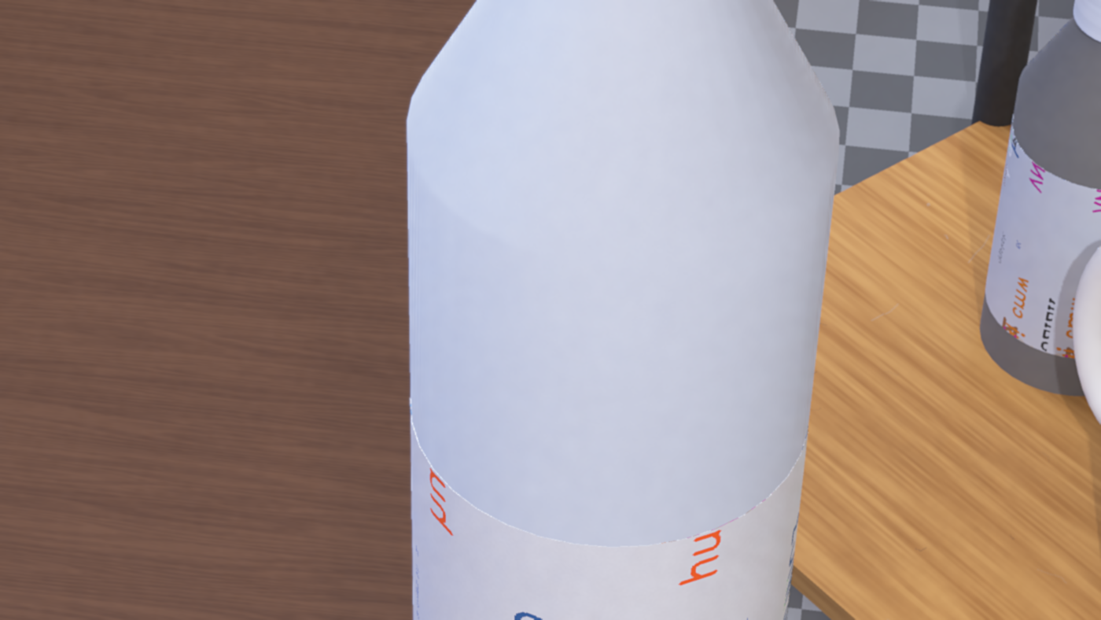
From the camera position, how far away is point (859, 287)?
898 mm

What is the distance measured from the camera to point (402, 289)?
221.1 cm

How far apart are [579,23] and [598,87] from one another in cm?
1.3

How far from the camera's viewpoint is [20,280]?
2.21 metres

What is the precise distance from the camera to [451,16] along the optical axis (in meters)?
2.48

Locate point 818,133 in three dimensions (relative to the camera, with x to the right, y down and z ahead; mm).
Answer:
(53, -35, 579)

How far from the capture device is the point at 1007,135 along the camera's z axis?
0.96m

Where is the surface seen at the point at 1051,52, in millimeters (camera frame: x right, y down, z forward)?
(140, -72, 813)

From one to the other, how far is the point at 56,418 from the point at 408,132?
1.55m

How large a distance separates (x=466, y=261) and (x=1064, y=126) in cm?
28.4

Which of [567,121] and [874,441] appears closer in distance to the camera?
[567,121]

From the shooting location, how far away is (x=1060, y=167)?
81.3cm

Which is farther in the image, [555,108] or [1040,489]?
[1040,489]

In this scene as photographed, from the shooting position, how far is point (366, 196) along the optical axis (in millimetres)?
2294

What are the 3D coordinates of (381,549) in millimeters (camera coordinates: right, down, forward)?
(-116, 165, 2008)

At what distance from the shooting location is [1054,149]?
811 millimetres

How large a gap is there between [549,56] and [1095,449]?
13.59 inches

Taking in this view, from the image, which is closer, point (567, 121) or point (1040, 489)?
point (567, 121)

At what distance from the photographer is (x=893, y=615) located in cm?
79.6

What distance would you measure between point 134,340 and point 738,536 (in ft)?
5.18

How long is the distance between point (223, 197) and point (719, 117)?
1758 mm
